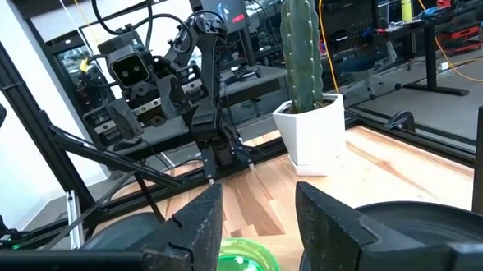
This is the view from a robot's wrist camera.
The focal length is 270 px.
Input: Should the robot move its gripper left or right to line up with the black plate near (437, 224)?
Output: right
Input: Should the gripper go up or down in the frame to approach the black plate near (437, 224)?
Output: down
